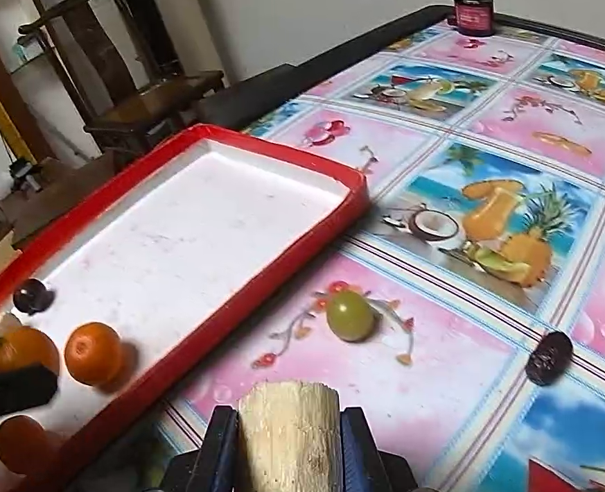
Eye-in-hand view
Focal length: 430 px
Seen from the camera, of the spot at (443, 107) and the spot at (264, 18) the further one is the spot at (264, 18).
The 3D distance between the spot at (104, 332) and the spot at (526, 468) comes to 22.7 centimeters.
The spot at (526, 468) is at a depth of 14.7 centimeters.
Out of the spot at (305, 269) and the spot at (104, 332), closest to the camera is the spot at (104, 332).
